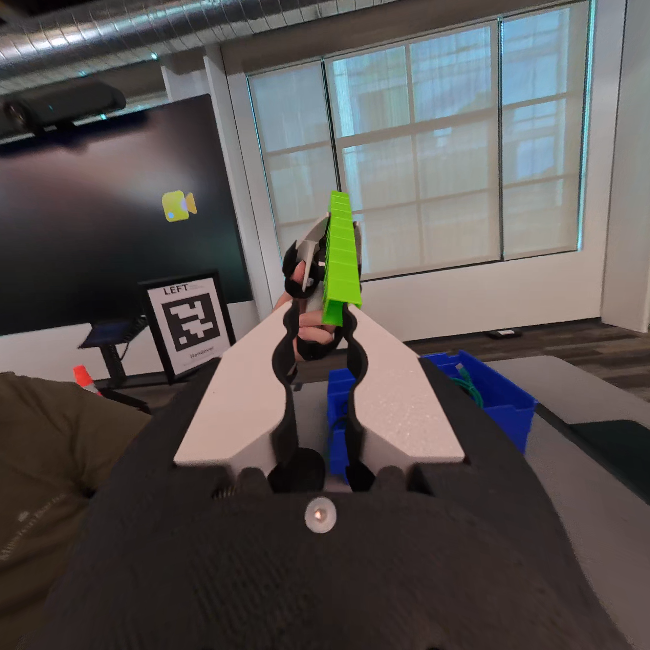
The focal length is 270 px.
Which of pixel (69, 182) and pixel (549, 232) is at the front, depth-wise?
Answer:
pixel (69, 182)
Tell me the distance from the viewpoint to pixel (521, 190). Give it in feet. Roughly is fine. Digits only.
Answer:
9
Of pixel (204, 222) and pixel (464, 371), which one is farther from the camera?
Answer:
pixel (204, 222)
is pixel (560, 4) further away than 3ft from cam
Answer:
Yes.
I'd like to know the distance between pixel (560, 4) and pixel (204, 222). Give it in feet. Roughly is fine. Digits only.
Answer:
11
